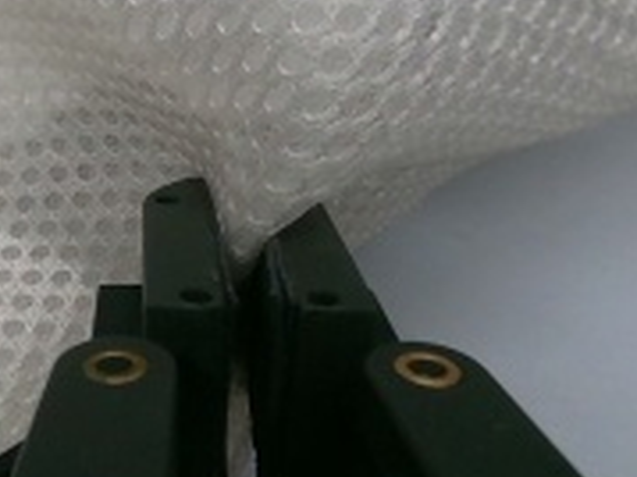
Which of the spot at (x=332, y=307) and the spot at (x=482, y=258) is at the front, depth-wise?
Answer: the spot at (x=332, y=307)
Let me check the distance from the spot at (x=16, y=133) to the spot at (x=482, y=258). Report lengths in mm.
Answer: 87 millimetres
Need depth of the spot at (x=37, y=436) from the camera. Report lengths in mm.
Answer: 58 millimetres
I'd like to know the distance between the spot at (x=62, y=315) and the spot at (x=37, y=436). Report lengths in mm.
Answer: 47 millimetres
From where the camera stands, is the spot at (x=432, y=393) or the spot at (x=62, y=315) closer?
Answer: the spot at (x=432, y=393)
